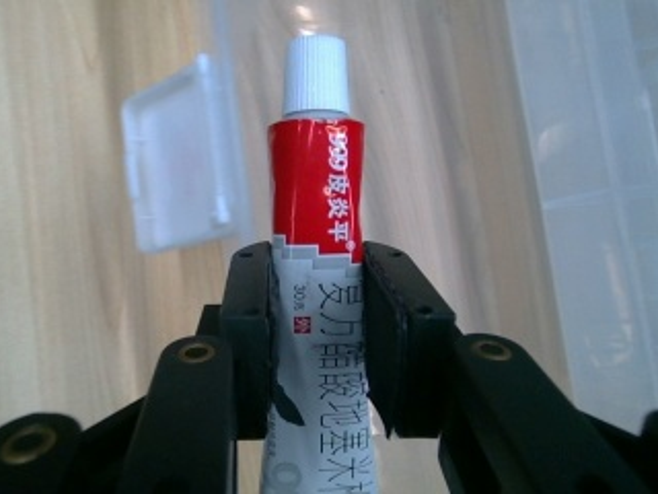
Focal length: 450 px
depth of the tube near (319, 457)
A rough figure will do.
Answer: Roughly 9 centimetres
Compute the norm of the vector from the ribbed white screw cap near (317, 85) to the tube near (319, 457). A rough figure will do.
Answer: Roughly 8 centimetres
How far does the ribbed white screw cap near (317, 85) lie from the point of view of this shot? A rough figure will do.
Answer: Roughly 10 centimetres
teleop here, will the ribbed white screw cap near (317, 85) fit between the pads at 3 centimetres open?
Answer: Yes
